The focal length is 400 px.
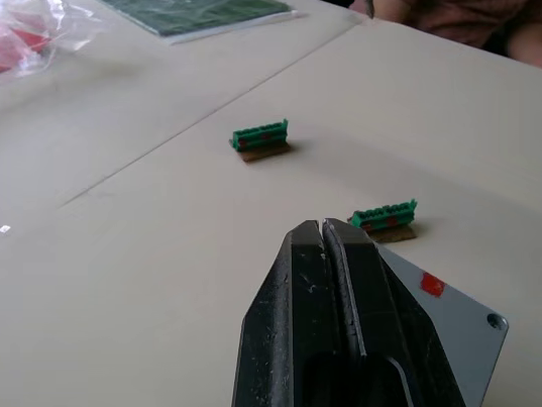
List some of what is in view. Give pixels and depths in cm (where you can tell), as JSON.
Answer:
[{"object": "lid", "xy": [448, 330]}, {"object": "person", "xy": [463, 3], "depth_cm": 80.2}]

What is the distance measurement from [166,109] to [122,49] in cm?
13.1

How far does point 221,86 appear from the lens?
386mm

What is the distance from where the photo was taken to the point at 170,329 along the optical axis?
19.4 centimetres

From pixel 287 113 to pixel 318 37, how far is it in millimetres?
214

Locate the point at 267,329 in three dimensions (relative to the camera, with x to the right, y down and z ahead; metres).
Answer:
(0.000, 0.020, 0.063)

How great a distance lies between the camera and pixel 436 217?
11.01 inches

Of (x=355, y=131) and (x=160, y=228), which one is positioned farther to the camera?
(x=355, y=131)

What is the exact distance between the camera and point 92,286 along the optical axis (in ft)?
0.680

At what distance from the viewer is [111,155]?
0.288 m

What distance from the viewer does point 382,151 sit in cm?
33.4

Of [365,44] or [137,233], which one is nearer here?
[137,233]

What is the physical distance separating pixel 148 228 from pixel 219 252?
46 millimetres

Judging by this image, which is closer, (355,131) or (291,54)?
(355,131)

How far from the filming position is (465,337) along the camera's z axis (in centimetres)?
14.6

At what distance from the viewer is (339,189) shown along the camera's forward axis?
291 mm

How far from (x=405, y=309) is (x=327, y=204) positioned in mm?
213

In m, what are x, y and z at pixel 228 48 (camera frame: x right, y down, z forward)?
(-0.049, -0.177, 0.456)
